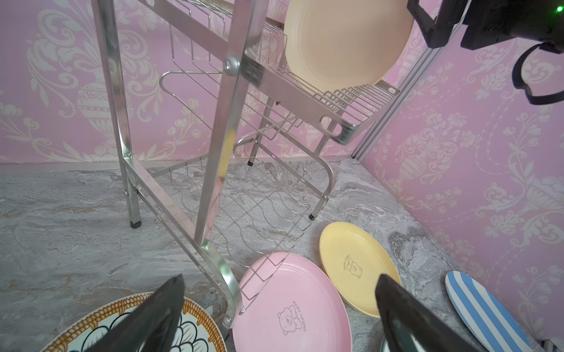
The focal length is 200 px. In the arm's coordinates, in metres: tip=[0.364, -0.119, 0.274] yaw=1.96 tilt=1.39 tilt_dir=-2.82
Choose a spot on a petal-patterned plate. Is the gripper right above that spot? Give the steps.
Petal-patterned plate: at (198, 336)
Where the gripper would land: below the picture
Gap right in the picture ≈ -0.019 m
Gap up in the picture ≈ 0.041 m
Picture right, in the arm's axes = (cos(yaw), sin(yaw)) = (cos(1.96), sin(1.96)) = (-0.379, 0.925)
Picture up, in the arm's axes = (-sin(yaw), cos(yaw)) = (-0.925, -0.379)
Move = gap right × picture right + gap up × picture up = -0.019 × (-0.379, 0.925) + 0.041 × (-0.925, -0.379) = (-0.031, -0.033) m
New position = tip + move = (0.364, -0.119) + (-0.031, -0.033) = (0.333, -0.152) m
Length of the move = √((-0.031)² + (-0.033)²) = 0.045 m
Lined up (within 0.02 m)? 0.045 ≥ 0.02, so no
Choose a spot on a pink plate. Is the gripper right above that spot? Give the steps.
Pink plate: at (296, 318)
Where the gripper would land: below the picture
Gap right in the picture ≈ 0.133 m
Gap up in the picture ≈ 0.083 m
Picture right, in the arm's axes = (cos(yaw), sin(yaw)) = (cos(1.96), sin(1.96)) = (-0.379, 0.925)
Picture up, in the arm's axes = (-sin(yaw), cos(yaw)) = (-0.925, -0.379)
Move = gap right × picture right + gap up × picture up = 0.133 × (-0.379, 0.925) + 0.083 × (-0.925, -0.379) = (-0.127, 0.092) m
New position = tip + move = (0.364, -0.119) + (-0.127, 0.092) = (0.237, -0.027) m
Length of the move = √((-0.127)² + 0.092²) = 0.157 m
Lined up (within 0.02 m)? 0.157 ≥ 0.02, so no
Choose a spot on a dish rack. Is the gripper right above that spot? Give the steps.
Dish rack: at (236, 206)
Where the gripper would land: below the picture
Gap right in the picture ≈ -0.006 m
Gap up in the picture ≈ 0.279 m
Picture right, in the arm's axes = (cos(yaw), sin(yaw)) = (cos(1.96), sin(1.96)) = (-0.379, 0.925)
Picture up, in the arm's axes = (-sin(yaw), cos(yaw)) = (-0.925, -0.379)
Move = gap right × picture right + gap up × picture up = -0.006 × (-0.379, 0.925) + 0.279 × (-0.925, -0.379) = (-0.256, -0.111) m
New position = tip + move = (0.364, -0.119) + (-0.256, -0.111) = (0.108, -0.230) m
Length of the move = √((-0.256)² + (-0.111)²) = 0.279 m
Lined up (within 0.02 m)? 0.279 ≥ 0.02, so no
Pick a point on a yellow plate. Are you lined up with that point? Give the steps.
Yellow plate: at (355, 259)
Where the gripper would land: below the picture
Gap right in the picture ≈ 0.298 m
Gap up in the picture ≈ 0.214 m
Picture right, in the arm's axes = (cos(yaw), sin(yaw)) = (cos(1.96), sin(1.96)) = (-0.379, 0.925)
Picture up, in the arm's axes = (-sin(yaw), cos(yaw)) = (-0.925, -0.379)
Move = gap right × picture right + gap up × picture up = 0.298 × (-0.379, 0.925) + 0.214 × (-0.925, -0.379) = (-0.311, 0.195) m
New position = tip + move = (0.364, -0.119) + (-0.311, 0.195) = (0.053, 0.076) m
Length of the move = √((-0.311)² + 0.195²) = 0.367 m
Lined up (within 0.02 m)? 0.367 ≥ 0.02, so no
